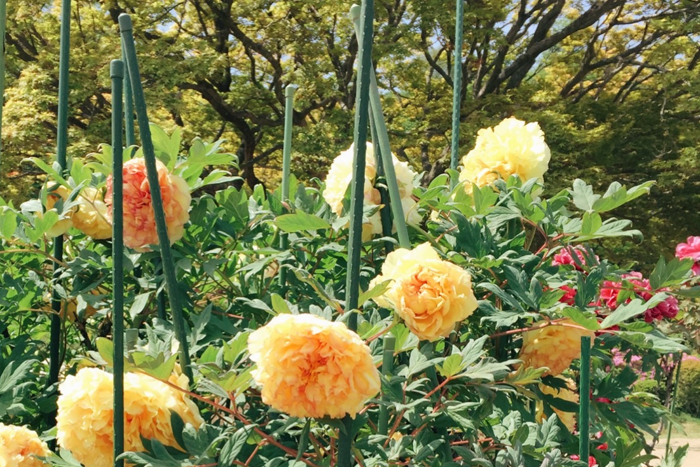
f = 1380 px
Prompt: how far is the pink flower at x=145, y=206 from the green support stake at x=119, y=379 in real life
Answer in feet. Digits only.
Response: 1.2

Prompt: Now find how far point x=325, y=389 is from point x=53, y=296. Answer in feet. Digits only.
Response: 2.6

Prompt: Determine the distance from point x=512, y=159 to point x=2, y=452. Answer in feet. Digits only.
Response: 3.3

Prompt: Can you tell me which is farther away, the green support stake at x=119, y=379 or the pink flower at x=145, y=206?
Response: pink flower

